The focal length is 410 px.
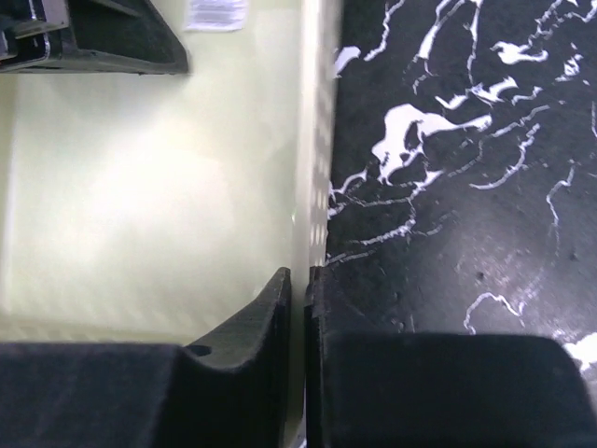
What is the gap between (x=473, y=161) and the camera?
0.18 metres

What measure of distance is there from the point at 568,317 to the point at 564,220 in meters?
0.04

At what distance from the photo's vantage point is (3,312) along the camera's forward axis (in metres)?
0.24

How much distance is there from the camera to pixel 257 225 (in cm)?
20.9

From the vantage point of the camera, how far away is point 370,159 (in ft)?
0.66

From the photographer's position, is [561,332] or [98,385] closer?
[98,385]

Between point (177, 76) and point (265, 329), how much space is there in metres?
0.18

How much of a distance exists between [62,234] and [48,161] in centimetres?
4.2

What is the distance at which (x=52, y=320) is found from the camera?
235 millimetres

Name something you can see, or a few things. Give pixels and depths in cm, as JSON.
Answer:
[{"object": "black marbled counter", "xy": [534, 188], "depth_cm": 17.6}]

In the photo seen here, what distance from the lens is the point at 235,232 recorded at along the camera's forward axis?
212 mm

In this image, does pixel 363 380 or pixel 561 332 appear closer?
pixel 363 380

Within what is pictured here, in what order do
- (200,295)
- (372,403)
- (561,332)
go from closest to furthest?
(372,403) → (561,332) → (200,295)

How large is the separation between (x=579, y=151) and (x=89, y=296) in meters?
0.26

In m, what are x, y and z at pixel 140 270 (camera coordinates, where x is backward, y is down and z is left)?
(-0.223, 0.025, 0.085)

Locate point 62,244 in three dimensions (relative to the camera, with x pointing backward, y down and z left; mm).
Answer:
(-233, 11, 131)

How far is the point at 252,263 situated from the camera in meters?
0.21

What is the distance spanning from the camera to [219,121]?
213 millimetres
